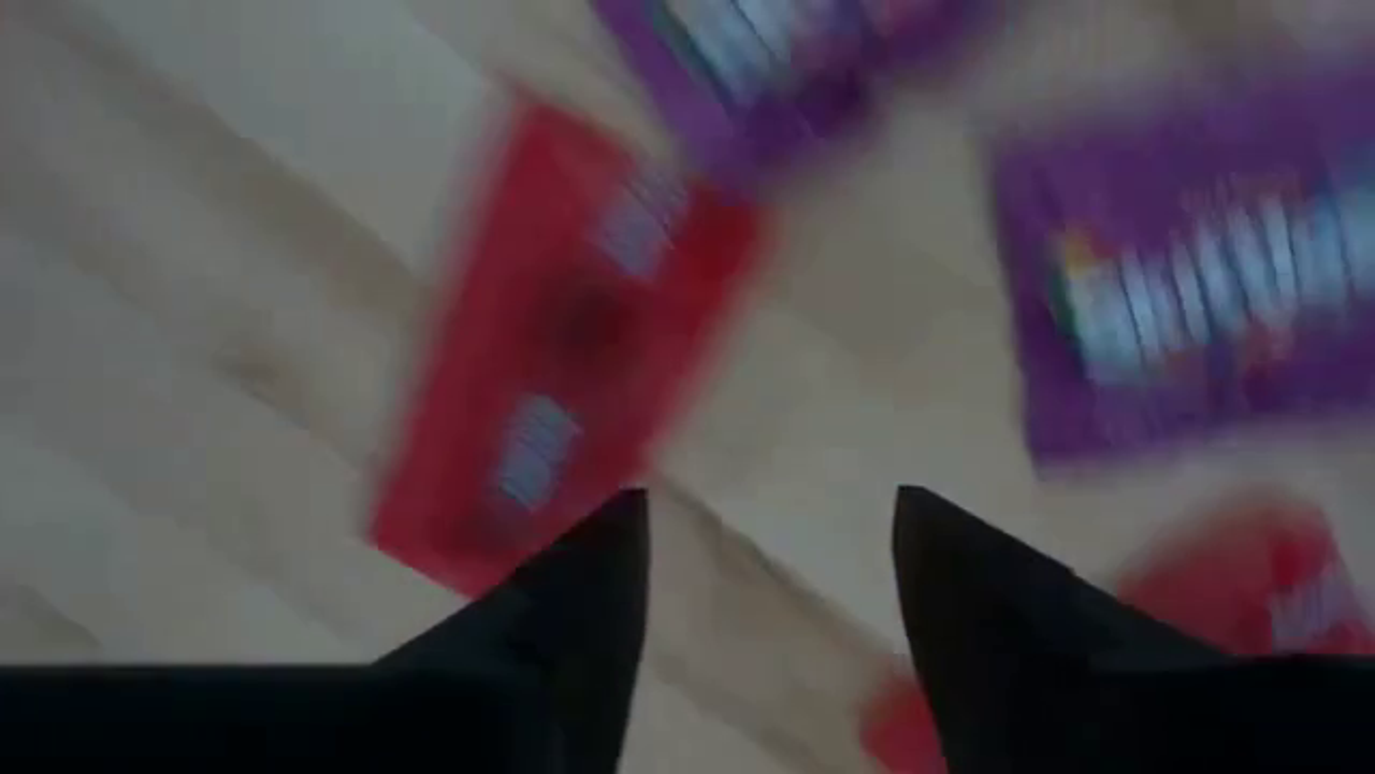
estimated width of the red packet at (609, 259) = 5.5 cm
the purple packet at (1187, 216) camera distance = 13.0 cm
